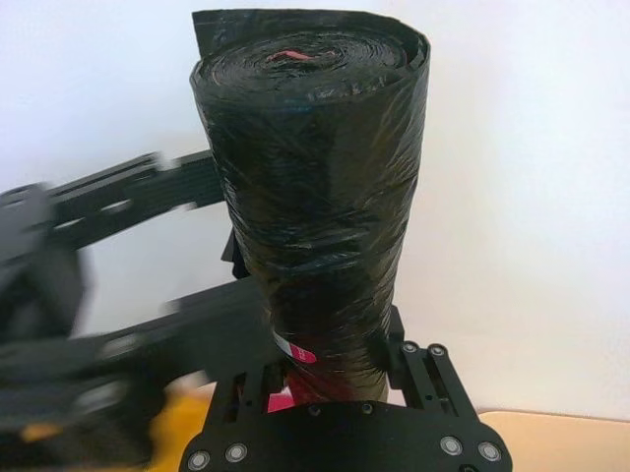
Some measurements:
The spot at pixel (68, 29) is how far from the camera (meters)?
0.219 meters

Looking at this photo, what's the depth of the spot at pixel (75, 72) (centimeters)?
23.2 centimeters

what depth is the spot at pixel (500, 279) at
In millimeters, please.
252 millimeters

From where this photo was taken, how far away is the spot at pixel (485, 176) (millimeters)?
220 millimeters

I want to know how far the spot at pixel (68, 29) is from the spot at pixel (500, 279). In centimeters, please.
30.3 centimeters

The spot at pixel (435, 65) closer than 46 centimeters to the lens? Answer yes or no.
Yes

